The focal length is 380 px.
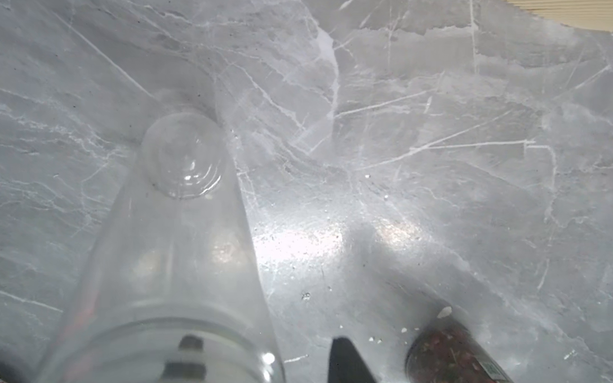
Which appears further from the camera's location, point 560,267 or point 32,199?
point 560,267

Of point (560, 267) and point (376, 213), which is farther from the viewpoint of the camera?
point (560, 267)

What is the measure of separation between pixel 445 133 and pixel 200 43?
0.175 metres

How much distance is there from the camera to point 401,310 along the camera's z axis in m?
0.314

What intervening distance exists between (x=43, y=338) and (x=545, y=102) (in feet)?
1.233

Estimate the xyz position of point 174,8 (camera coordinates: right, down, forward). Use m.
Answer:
(-0.074, -0.096, 0.194)

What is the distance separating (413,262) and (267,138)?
0.147 meters

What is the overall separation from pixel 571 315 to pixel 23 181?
438mm

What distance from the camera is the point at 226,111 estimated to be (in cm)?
22.3

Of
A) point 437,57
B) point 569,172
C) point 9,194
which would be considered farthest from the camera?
point 569,172

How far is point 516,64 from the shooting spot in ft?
0.874

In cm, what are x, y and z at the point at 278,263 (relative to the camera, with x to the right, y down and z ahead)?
(-2.2, 4.5, 26.9)

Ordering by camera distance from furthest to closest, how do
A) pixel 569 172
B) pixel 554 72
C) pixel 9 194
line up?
pixel 569 172
pixel 554 72
pixel 9 194

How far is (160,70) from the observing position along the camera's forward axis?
0.669 feet

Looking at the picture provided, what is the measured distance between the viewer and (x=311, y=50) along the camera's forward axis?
0.734 feet

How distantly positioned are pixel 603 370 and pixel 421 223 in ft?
0.863

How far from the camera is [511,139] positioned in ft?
0.941

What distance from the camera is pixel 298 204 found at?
25.8 centimetres

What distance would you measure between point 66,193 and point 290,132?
0.454ft

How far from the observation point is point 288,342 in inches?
11.64

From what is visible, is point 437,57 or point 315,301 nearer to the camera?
point 437,57

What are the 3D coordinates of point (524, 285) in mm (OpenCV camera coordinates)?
(177, 70, 340)

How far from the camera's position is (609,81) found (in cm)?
29.3
